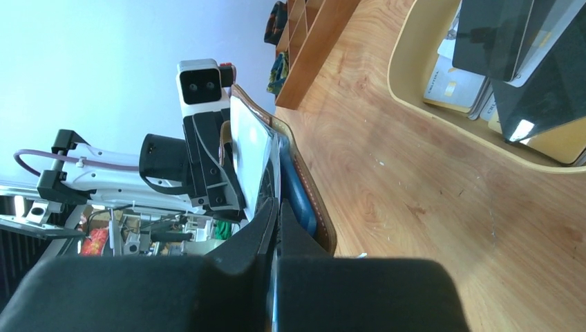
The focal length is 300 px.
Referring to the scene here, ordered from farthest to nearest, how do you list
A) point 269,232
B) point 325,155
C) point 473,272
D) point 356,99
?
point 325,155 > point 356,99 > point 473,272 > point 269,232

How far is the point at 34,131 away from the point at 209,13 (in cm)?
54.5

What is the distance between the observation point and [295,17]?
0.62m

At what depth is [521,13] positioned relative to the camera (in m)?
0.17

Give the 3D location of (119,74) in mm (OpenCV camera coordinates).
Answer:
(-430, -226, 741)

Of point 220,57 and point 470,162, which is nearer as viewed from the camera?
point 470,162

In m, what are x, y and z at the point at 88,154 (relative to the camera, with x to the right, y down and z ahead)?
(-0.294, -0.014, 0.430)

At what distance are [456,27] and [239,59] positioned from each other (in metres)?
0.63

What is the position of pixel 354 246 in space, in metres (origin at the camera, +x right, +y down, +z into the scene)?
(0.074, 0.094, 0.339)

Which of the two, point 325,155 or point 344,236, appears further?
point 325,155

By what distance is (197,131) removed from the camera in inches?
11.58

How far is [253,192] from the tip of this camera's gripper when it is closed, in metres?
0.06

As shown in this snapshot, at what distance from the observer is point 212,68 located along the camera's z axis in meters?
0.31

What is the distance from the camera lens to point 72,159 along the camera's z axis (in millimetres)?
424

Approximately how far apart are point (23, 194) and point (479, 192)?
41.44 inches

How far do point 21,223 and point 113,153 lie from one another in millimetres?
626

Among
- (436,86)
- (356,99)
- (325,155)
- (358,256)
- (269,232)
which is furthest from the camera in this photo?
(325,155)

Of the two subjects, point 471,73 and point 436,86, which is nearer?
point 471,73

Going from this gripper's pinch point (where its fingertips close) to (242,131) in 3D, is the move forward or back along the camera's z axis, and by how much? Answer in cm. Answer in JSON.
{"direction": "forward", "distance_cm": 6.8}

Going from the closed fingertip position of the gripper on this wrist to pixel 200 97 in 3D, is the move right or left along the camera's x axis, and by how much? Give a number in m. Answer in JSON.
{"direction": "left", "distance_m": 0.092}

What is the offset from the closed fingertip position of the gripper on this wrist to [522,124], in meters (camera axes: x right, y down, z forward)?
(0.140, -0.042, 0.021)

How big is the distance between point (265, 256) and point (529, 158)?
0.15 metres

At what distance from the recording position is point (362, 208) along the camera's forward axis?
339mm

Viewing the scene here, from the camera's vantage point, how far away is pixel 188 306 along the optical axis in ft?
0.10

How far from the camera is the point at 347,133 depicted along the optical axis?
0.40 meters

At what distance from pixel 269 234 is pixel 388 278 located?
66 millimetres

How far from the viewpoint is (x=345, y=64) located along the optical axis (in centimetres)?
44.5
